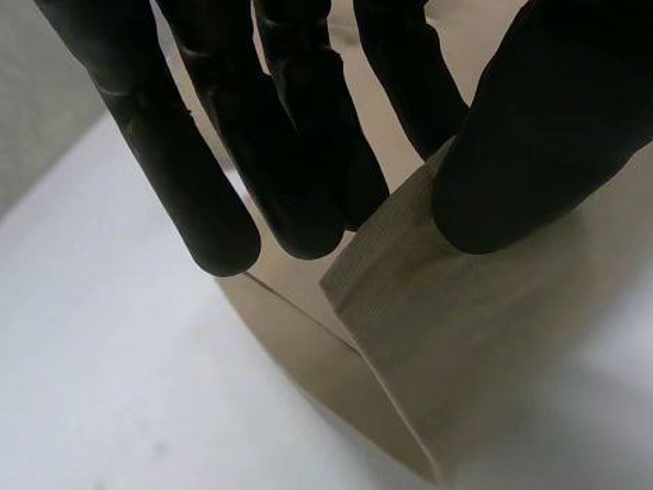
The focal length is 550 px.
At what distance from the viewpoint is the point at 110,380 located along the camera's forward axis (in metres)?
0.32

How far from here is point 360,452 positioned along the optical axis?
196 millimetres

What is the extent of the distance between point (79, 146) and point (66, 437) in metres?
0.52

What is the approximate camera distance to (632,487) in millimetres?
143

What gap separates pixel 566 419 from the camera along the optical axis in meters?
0.16

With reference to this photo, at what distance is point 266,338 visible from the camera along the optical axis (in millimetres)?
261

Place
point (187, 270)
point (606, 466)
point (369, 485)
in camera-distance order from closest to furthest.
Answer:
point (606, 466) → point (369, 485) → point (187, 270)

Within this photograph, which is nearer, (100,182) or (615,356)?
(615,356)

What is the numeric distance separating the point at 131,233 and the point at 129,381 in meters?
0.16

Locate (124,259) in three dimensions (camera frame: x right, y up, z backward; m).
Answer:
(-0.149, -0.011, -0.420)

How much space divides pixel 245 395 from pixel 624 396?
0.16 m

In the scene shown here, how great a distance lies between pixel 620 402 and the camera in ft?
0.52

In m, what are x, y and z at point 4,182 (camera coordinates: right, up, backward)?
(-0.405, 0.078, -0.727)

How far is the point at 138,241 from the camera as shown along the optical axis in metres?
0.43

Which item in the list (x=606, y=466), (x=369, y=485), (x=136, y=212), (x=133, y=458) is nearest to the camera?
(x=606, y=466)

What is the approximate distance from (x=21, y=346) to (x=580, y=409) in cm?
40.8

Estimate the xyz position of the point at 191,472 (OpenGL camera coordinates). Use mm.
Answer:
(-58, -99, -239)

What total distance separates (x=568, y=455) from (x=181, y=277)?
0.839 feet

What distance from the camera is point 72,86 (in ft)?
2.43

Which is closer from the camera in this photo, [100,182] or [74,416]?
[74,416]

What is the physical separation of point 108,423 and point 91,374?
5.1 cm

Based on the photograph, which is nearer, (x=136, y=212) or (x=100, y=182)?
(x=136, y=212)

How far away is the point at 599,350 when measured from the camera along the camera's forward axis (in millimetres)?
170
